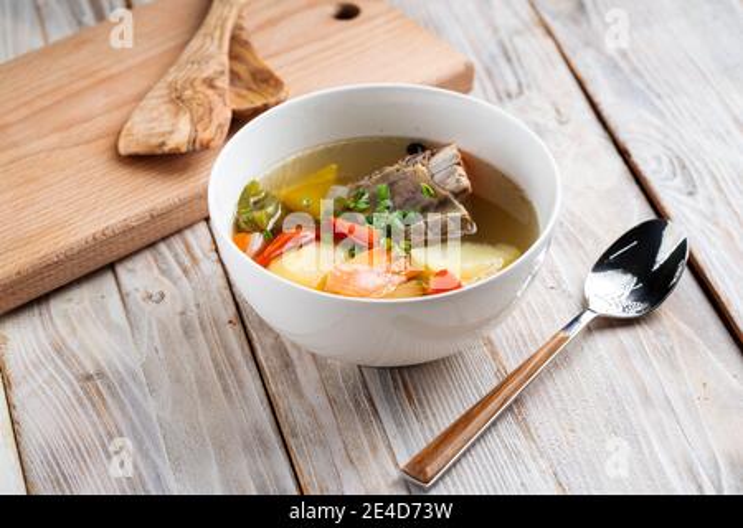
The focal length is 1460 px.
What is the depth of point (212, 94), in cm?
71.9
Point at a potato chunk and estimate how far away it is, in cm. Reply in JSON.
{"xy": [307, 264], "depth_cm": 60.3}
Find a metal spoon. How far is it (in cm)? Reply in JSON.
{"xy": [605, 296], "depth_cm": 64.2}
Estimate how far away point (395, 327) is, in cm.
55.8
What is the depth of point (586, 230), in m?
0.689
